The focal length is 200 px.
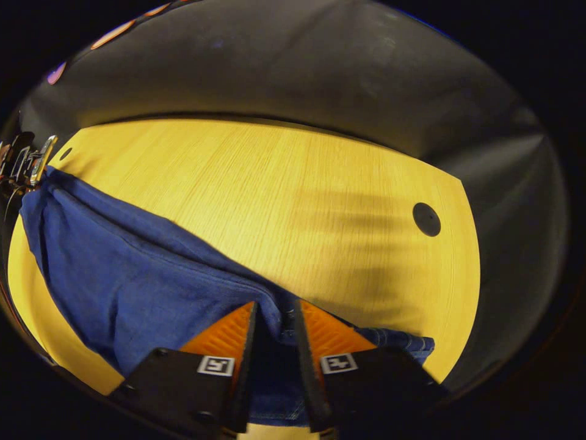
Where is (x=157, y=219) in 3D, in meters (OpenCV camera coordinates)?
(-0.147, -0.002, 0.175)

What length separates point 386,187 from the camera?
23.2cm

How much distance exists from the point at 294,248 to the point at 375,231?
0.306 feet

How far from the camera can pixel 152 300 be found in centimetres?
13.6

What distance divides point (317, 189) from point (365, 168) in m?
0.086

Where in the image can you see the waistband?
(401,343)

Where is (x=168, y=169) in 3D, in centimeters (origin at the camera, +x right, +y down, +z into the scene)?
(-15.8, -7.6, 20.7)

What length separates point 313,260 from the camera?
0.178 meters

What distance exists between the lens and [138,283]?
141mm

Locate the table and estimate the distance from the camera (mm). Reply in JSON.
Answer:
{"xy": [281, 183], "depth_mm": 214}

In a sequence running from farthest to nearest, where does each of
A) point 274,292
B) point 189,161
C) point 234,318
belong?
point 189,161
point 274,292
point 234,318

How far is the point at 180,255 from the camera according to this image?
0.534 ft

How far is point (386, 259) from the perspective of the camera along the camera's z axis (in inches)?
7.41

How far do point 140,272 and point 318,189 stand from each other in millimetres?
219

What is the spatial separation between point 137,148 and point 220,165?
0.177 metres

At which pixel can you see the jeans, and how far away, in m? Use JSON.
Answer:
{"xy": [129, 275], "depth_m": 0.143}

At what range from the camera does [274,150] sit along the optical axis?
0.240 meters

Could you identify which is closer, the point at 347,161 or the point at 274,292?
the point at 274,292

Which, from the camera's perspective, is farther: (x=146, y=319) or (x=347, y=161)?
(x=347, y=161)

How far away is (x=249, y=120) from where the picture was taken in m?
0.271
